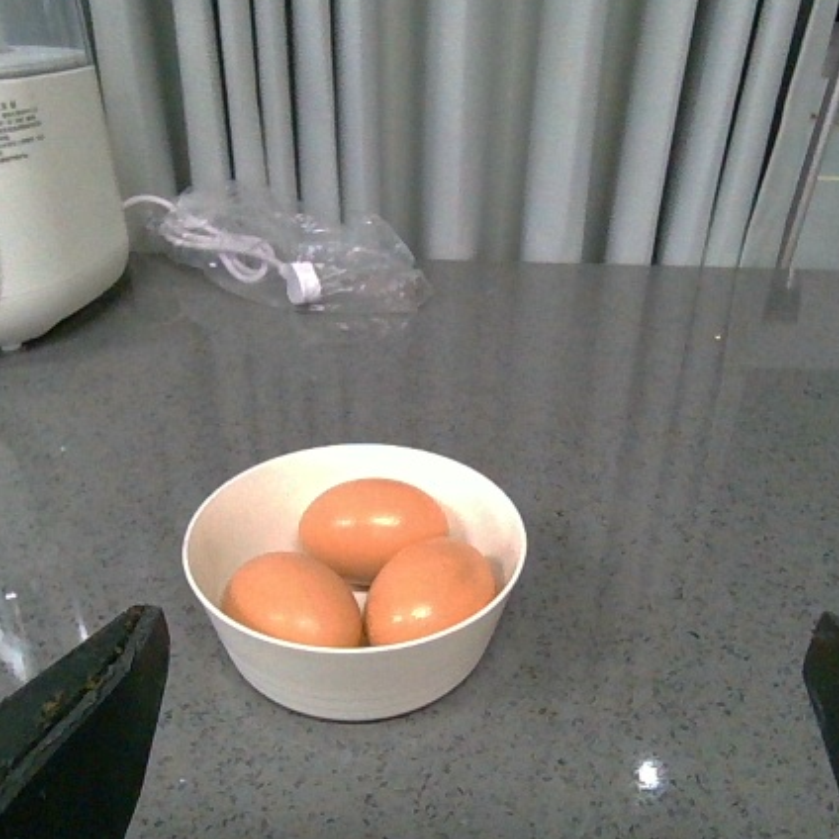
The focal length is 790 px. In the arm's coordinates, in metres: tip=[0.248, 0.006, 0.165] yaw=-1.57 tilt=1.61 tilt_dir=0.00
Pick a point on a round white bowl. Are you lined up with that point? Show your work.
Round white bowl: at (351, 677)
Spot straight below the gripper: below the picture
Gap right in the picture ≈ -0.028 m
Gap up in the picture ≈ 0.101 m
Picture right, in the arm's axes = (cos(yaw), sin(yaw)) = (cos(-1.57), sin(-1.57)) = (0.001, -1.000)
Picture up, in the arm's axes = (-sin(yaw), cos(yaw)) = (1.000, 0.001)
Move = gap right · picture right + gap up · picture up = -0.028 · (0.001, -1.000) + 0.101 · (1.000, 0.001) = (0.101, 0.028) m
Goal = tip + move = (0.248, 0.006) + (0.101, 0.028) = (0.349, 0.034) m
Distance to move = √(0.101² + 0.028²) = 0.105 m
Lined up (within 0.02 m)? 0.105 ≥ 0.02, so no
